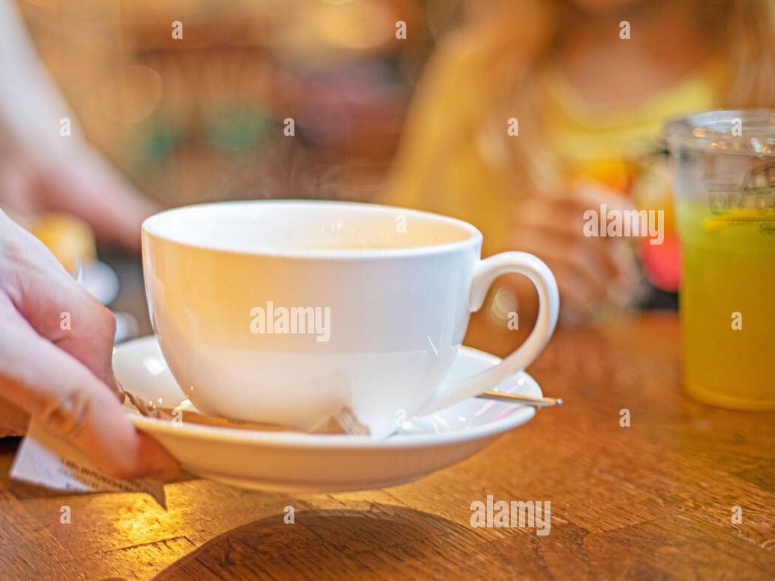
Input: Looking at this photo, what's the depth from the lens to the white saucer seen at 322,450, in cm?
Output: 46 centimetres
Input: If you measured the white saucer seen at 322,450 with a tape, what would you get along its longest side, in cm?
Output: 13 centimetres
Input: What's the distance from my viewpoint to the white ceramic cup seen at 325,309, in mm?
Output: 485 millimetres
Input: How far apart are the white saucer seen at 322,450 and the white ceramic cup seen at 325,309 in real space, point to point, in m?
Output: 0.05 metres
